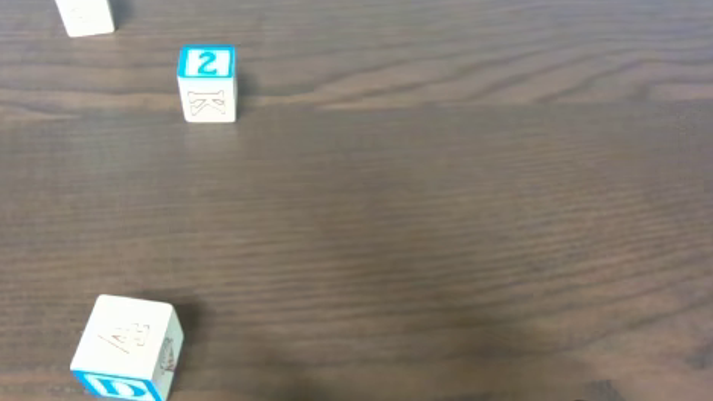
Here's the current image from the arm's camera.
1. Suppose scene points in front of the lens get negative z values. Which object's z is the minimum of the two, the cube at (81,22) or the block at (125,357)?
the cube
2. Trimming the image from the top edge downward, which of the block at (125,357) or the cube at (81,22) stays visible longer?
the block
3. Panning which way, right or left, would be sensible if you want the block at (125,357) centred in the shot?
left
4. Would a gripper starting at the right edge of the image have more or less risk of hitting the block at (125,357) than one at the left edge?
less
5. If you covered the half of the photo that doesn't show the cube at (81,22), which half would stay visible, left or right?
left
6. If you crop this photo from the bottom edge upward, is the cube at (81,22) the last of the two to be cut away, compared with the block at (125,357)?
yes
